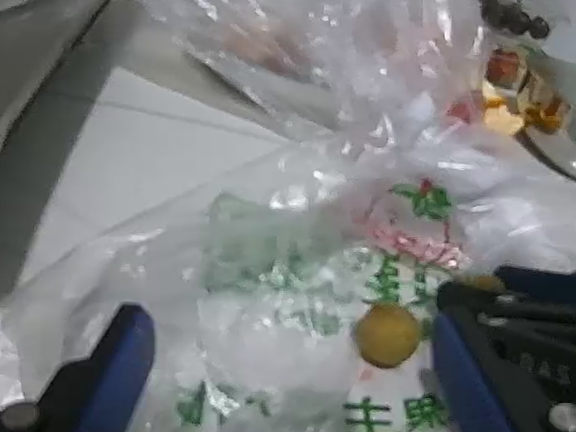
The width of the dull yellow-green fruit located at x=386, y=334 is 2.7 centimeters.
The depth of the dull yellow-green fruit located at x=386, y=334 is 19.3 centimeters.
